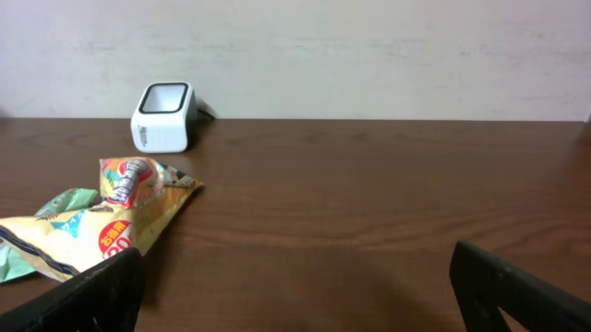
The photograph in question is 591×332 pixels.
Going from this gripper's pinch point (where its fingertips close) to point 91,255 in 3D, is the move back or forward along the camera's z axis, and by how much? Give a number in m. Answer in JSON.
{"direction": "forward", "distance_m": 0.129}

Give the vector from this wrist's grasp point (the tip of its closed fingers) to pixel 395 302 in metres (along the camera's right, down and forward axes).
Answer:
(0.091, 0.086, 0.167)

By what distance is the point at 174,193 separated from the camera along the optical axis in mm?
342

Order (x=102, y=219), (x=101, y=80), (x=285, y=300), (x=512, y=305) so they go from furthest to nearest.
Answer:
(x=101, y=80) → (x=285, y=300) → (x=102, y=219) → (x=512, y=305)

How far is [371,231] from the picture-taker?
1.104 feet

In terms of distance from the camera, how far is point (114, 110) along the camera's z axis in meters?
0.627

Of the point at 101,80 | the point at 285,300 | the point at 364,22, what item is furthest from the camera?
the point at 101,80

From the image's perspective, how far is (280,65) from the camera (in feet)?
1.862

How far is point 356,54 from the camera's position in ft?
1.813

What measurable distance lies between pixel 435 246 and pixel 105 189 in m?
0.345

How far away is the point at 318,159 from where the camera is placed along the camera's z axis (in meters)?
0.476

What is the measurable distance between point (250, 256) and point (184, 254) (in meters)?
0.070

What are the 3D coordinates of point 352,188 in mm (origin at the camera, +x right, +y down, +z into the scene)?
(80, 32, 406)

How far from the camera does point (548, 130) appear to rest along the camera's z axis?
21.93 inches

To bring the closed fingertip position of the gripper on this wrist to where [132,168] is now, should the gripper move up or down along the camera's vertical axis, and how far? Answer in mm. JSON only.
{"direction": "up", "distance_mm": 31}

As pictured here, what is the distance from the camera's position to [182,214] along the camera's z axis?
367mm

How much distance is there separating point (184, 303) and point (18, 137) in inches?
21.54

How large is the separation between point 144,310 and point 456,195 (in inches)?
14.91

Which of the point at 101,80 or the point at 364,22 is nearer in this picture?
the point at 364,22

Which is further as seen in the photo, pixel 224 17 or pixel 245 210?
pixel 224 17

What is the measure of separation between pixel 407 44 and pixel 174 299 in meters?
0.537

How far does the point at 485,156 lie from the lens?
47.5cm

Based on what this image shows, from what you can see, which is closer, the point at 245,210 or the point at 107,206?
the point at 107,206

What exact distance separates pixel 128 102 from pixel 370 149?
1.624 feet

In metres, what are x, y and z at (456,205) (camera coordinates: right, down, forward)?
(0.205, 0.051, 0.372)

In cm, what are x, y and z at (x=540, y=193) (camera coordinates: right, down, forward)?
(32.8, 3.8, 39.2)

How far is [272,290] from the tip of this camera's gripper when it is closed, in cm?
19.8
